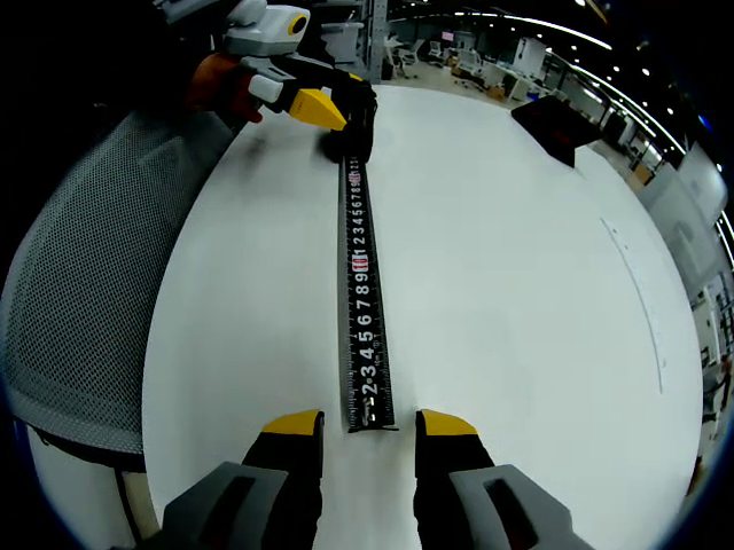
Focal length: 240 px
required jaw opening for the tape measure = 2.6 cm
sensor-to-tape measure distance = 12.7 cm
